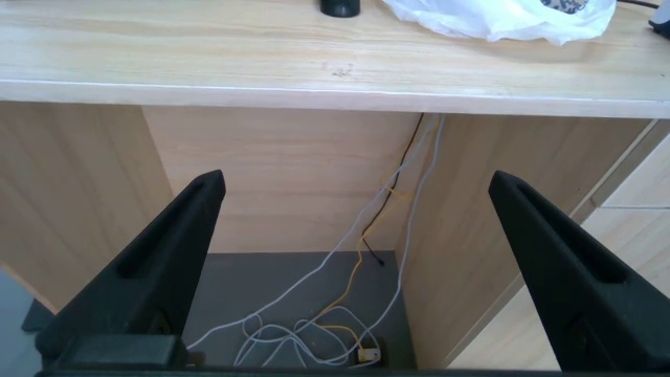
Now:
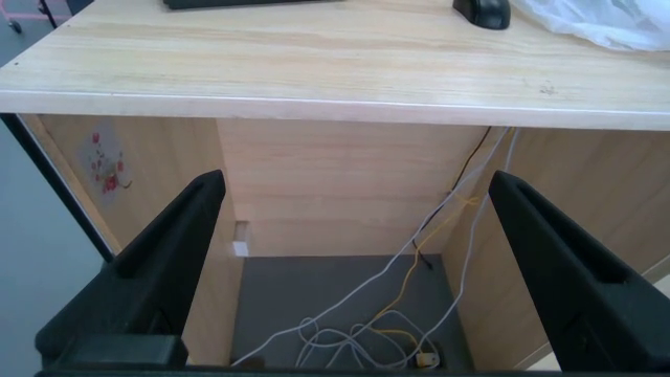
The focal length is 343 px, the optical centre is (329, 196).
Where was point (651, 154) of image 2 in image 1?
[534, 144]
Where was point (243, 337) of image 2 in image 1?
[186, 331]
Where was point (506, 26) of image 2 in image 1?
[355, 14]
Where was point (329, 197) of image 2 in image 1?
[270, 192]
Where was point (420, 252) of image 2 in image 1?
[370, 249]
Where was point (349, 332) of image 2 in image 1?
[292, 328]
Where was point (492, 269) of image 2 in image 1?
[428, 264]
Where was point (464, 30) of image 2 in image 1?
[302, 19]
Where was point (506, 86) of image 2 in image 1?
[303, 69]
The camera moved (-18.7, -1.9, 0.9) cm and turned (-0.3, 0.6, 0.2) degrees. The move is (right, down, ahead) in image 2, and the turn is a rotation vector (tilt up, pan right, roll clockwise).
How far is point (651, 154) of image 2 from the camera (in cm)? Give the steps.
Match in image 1: (534, 144)
Lens distortion: too large to triangulate
Estimated depth ≈ 51.7 cm
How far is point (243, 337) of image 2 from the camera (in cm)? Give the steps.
Match in image 1: (186, 331)
Lens distortion: small
Corrected for the turn = (186, 331) rotated by (0.3, -0.6, -0.2) degrees = (183, 330)
Shift in x = 183 − 243 = -60 px
Pixels from centre = 183 − 329 = -146 px
Depth = (focal length × move right − pixels from centre × move ahead) ÷ shift = (343 × (-18.7) − (-146) × 0.9) ÷ (-60) = (-6414.1 − (-131.4)) ÷ (-60) = -6282.7 ÷ (-60) = 104.7 cm
